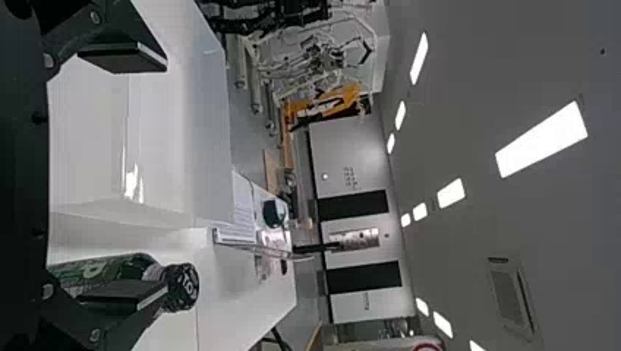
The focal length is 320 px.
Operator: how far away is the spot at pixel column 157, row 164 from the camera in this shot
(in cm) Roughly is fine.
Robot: Estimated at 47 centimeters.
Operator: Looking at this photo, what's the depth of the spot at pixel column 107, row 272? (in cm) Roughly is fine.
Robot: It's 25 centimeters away.
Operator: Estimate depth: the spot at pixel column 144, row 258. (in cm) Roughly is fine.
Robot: Estimated at 26 centimeters.
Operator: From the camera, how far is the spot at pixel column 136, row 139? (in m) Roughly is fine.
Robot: The camera is 0.43 meters from the spot at pixel column 136, row 139.
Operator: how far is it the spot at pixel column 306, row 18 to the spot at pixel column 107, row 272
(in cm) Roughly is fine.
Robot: Best guess: 317 centimeters.
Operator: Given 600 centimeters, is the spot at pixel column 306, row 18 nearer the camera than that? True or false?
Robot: True.
